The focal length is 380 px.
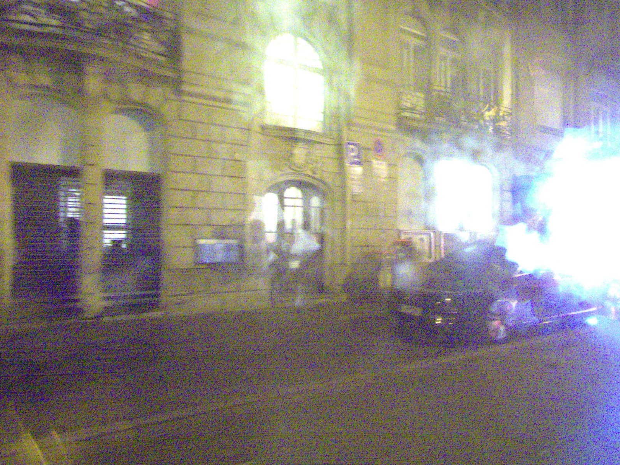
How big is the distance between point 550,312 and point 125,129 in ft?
25.6

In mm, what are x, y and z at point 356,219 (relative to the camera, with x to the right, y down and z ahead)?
(1102, -284, 8981)

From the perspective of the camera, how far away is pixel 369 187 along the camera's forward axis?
23.5 ft

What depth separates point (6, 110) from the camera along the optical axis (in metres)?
6.28

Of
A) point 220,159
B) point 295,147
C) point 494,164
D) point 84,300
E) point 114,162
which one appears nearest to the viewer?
point 84,300

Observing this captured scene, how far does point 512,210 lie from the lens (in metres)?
11.6

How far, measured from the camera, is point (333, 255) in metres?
8.87

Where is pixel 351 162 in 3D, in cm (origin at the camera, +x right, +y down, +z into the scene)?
(77, -124, 696)

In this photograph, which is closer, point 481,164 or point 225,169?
point 225,169

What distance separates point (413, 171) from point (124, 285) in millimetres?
7606

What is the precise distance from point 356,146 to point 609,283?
5.37 m

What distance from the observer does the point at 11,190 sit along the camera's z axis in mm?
7434

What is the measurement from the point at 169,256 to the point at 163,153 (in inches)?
72.1

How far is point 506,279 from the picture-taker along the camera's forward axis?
5.51 m

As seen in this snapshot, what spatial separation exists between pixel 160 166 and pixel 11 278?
3505mm

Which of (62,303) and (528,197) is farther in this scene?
(528,197)

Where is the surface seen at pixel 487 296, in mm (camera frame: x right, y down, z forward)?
(2499, 869, 5220)

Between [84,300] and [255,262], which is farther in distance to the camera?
[255,262]

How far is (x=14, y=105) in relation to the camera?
6361mm

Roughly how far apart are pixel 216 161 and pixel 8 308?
417 centimetres

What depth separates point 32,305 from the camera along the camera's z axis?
22.5 ft

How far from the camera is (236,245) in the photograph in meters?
7.65

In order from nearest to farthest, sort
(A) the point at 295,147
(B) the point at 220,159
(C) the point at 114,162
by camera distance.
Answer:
1. (C) the point at 114,162
2. (B) the point at 220,159
3. (A) the point at 295,147
